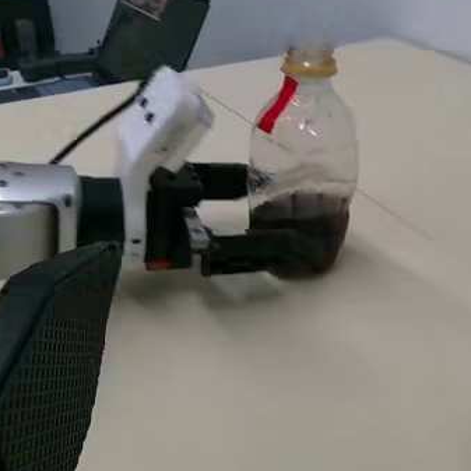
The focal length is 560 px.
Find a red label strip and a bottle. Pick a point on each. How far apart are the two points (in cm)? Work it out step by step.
Red label strip: pixel (288, 88), depth ≈ 32.8 cm
Bottle: pixel (303, 144), depth ≈ 32.7 cm
Offset in the image plane ≈ 3.4 cm
Depth offset = 32.8 − 32.7 = 0.1 cm
Distance = √(offset in the image plane² + depth offset²) = √(3.4² + 0.1²) = 3.4 cm
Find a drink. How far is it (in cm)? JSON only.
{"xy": [319, 217], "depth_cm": 34.7}
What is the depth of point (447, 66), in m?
0.772
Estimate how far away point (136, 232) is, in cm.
29.7
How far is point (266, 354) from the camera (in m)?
0.315
